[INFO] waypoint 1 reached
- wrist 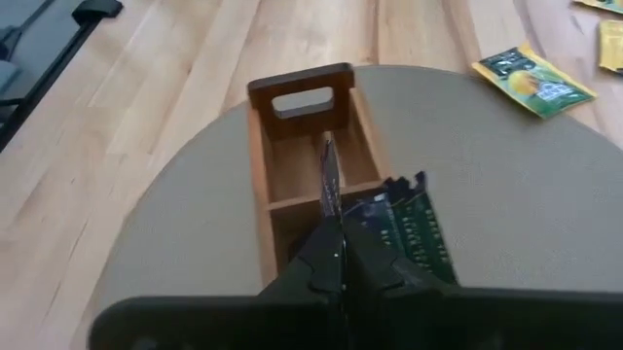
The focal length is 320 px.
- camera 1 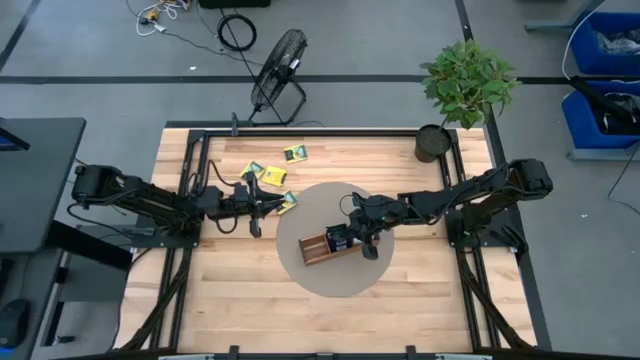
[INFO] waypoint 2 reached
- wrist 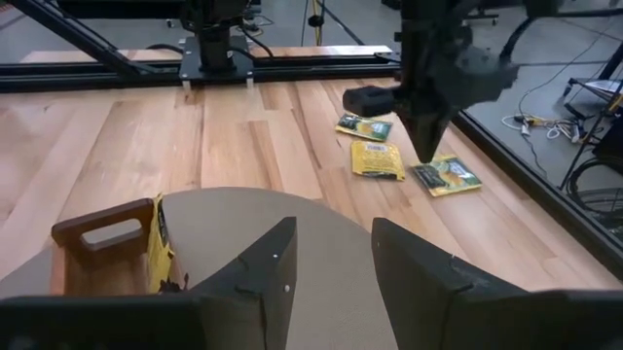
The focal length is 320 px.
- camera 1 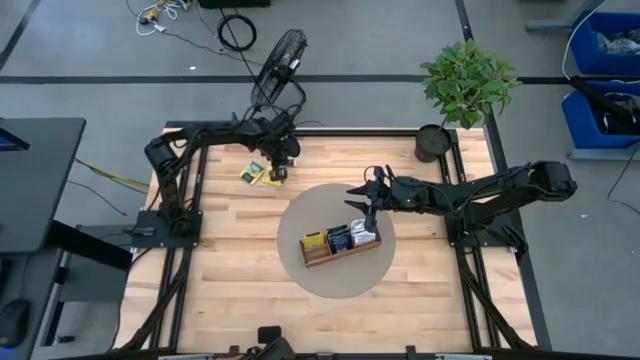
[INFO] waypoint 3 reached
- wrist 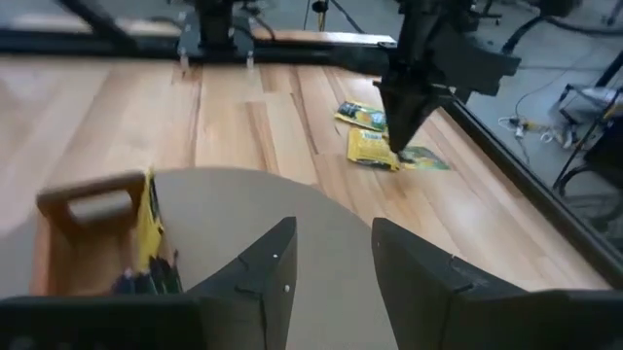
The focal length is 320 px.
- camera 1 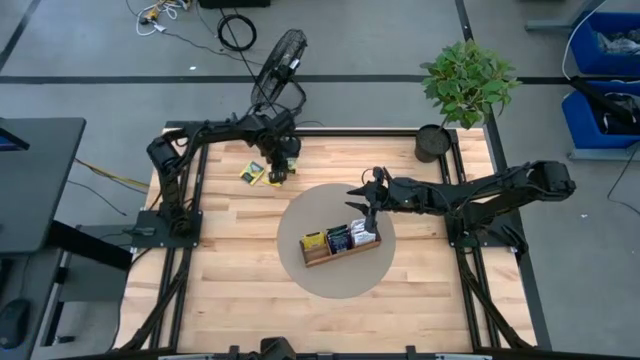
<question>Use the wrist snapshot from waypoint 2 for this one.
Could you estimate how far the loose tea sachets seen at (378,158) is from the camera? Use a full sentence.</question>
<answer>The distance from the camera to the loose tea sachets seen at (378,158) comes out to 0.42 metres.</answer>
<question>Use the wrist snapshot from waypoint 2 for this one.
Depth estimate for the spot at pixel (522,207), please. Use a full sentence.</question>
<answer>The estimated depth of the spot at pixel (522,207) from the camera is 0.37 metres.</answer>
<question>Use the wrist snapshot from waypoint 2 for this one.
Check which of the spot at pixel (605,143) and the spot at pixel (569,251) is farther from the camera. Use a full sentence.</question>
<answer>Checking the spot at pixel (605,143) against the spot at pixel (569,251), the farther from the camera turns out to be the spot at pixel (605,143).</answer>
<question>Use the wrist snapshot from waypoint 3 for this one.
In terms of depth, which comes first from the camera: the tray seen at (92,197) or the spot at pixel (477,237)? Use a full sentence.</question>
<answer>For the tray seen at (92,197) versus the spot at pixel (477,237), closer to the camera is the tray seen at (92,197).</answer>
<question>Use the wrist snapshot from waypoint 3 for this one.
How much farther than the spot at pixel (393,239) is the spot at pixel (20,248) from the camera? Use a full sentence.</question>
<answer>Taking the spot at pixel (393,239) as the reference, the spot at pixel (20,248) is farther away by 0.17 metres.</answer>
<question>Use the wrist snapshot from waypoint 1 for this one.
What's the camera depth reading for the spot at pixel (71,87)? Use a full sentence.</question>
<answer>In camera coordinates, the spot at pixel (71,87) has a depth of 0.32 metres.</answer>
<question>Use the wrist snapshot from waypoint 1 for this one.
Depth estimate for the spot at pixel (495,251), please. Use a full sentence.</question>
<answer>The spot at pixel (495,251) sits 0.19 metres from the camera.</answer>
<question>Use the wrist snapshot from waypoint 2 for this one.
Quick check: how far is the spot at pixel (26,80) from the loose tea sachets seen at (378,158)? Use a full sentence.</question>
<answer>The 3D distance between the spot at pixel (26,80) and the loose tea sachets seen at (378,158) comes to 0.56 metres.</answer>
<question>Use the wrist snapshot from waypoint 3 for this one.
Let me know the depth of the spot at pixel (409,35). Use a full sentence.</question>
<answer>The distance from the camera to the spot at pixel (409,35) is 0.29 metres.</answer>
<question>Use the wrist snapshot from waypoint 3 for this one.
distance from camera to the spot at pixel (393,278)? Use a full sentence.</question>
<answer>The distance between the lens and the spot at pixel (393,278) is 0.09 metres.</answer>
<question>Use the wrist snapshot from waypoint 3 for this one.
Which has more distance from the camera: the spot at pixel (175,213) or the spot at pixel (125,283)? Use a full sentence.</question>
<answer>Comparing the spot at pixel (175,213) and the spot at pixel (125,283), the more distant object is the spot at pixel (175,213).</answer>
